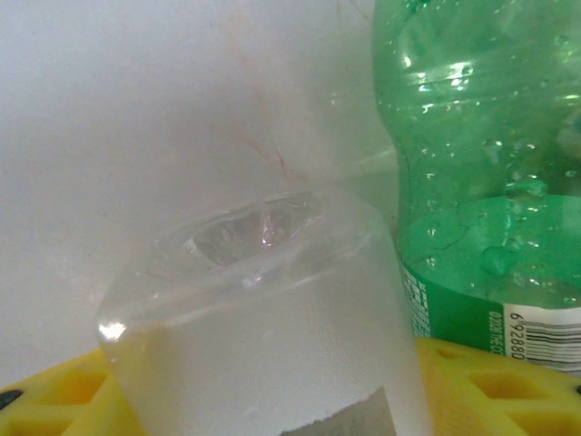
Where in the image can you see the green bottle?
(480,182)

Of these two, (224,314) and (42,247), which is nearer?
(224,314)

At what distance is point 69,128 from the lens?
0.304ft

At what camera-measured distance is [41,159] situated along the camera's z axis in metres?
0.09

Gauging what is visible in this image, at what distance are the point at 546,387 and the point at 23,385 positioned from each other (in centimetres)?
9.5

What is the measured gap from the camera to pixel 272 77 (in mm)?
99

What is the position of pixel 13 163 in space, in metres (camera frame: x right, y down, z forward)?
(-0.073, -0.014, 0.092)

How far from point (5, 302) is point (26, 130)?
4.9cm

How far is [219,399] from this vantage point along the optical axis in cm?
6.1

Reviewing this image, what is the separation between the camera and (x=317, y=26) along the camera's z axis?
0.10 metres

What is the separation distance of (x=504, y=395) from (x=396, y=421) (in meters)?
0.02

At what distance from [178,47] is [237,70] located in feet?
0.05

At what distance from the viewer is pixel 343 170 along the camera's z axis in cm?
10.9

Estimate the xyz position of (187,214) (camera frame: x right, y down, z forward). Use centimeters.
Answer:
(-3.0, -0.1, 10.4)

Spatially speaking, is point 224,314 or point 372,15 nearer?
point 224,314

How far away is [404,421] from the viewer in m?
0.07

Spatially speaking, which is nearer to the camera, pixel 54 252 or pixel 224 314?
pixel 224 314

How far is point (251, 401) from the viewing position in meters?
0.06
